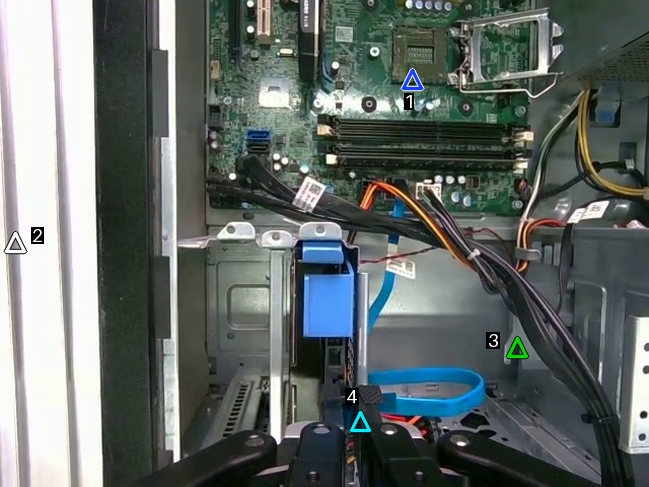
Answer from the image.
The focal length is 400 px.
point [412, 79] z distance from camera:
305 mm
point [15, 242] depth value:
314 mm
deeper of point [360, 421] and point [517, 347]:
point [517, 347]
